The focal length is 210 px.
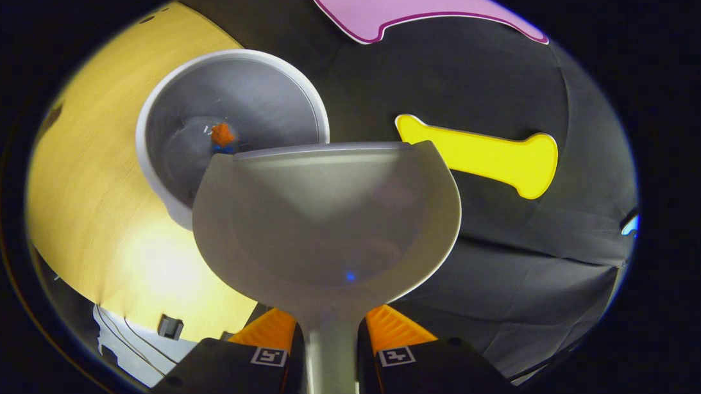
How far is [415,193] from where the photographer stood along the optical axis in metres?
0.18

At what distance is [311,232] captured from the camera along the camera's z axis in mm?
168

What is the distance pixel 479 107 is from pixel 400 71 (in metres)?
0.16

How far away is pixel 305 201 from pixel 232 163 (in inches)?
3.27

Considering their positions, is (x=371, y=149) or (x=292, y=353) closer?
(x=292, y=353)

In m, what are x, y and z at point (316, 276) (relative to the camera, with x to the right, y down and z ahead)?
(-0.026, 0.071, 0.149)

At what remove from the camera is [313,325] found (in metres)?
0.09

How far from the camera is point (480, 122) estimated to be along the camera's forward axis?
0.30 meters

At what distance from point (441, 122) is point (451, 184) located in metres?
0.25

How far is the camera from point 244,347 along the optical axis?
0.06m

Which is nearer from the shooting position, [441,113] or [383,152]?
[383,152]

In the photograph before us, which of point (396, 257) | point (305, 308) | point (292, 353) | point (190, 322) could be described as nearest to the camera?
point (292, 353)

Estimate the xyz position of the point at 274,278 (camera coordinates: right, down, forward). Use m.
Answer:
(-0.057, 0.071, 0.138)

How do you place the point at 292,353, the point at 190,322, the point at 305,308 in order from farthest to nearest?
the point at 190,322 > the point at 305,308 > the point at 292,353

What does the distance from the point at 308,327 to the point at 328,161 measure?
0.484 feet

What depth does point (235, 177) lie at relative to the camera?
16.7 centimetres

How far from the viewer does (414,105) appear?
0.34m

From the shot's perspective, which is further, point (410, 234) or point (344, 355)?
point (410, 234)

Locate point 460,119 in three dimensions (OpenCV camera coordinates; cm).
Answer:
(20.5, -16.3, 31.3)

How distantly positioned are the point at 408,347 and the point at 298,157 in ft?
0.58

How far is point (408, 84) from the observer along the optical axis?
1.035 ft

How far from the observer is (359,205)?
0.18 meters

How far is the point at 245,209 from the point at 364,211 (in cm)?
10.5
